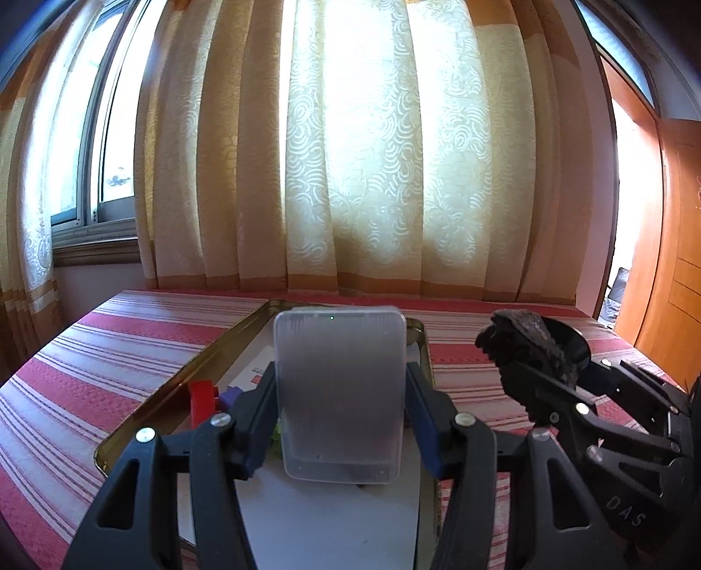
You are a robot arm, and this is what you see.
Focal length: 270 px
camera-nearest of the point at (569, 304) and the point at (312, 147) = The point at (312, 147).
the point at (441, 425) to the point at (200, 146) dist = 50.1 cm.
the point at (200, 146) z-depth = 35.9 cm.
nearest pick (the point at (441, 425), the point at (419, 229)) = The point at (441, 425).
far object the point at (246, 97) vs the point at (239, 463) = The point at (246, 97).
